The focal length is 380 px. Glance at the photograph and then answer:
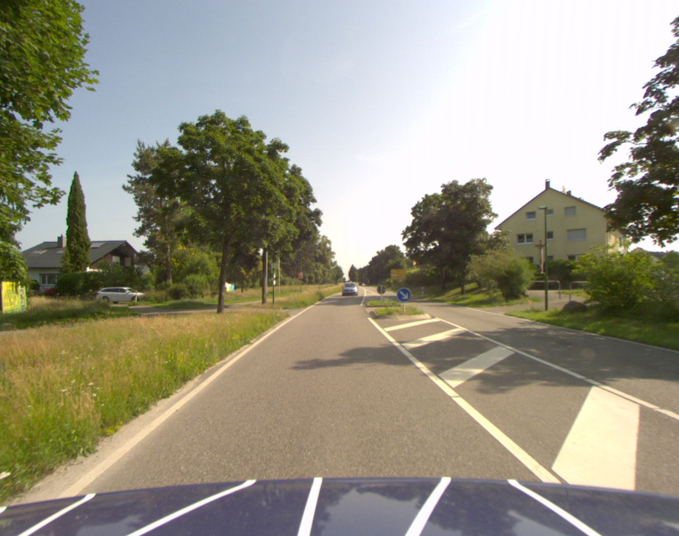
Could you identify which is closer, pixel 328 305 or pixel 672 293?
pixel 672 293

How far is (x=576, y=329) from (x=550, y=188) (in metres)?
36.9

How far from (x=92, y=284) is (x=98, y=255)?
8944 mm

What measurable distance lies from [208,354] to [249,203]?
10.4 meters

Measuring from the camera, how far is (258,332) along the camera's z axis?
11.7 meters

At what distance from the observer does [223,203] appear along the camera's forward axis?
17706 millimetres

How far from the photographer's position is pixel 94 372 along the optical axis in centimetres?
542

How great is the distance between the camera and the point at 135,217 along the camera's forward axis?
126 feet

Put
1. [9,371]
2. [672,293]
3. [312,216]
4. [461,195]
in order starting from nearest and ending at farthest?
[9,371] < [672,293] < [312,216] < [461,195]

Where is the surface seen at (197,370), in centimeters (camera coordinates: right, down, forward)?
(-256, 183, 654)

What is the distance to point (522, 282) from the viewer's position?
2471 cm

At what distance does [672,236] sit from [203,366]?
45.1ft

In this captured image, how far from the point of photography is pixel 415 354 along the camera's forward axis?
8545 millimetres

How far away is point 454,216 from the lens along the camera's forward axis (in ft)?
99.4

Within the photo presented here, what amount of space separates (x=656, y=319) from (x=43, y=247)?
201 ft

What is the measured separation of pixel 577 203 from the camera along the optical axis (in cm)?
4238

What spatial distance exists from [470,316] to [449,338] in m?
7.56

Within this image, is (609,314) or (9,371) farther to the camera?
(609,314)

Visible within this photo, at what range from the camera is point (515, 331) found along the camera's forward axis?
40.9 ft

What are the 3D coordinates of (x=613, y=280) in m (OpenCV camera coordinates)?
(9.17, 0.46, 13.34)

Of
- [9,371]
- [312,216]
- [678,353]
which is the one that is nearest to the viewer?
[9,371]

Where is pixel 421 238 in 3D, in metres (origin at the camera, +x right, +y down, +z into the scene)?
(7.66, -2.73, 36.79)

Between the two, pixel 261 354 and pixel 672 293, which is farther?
pixel 672 293
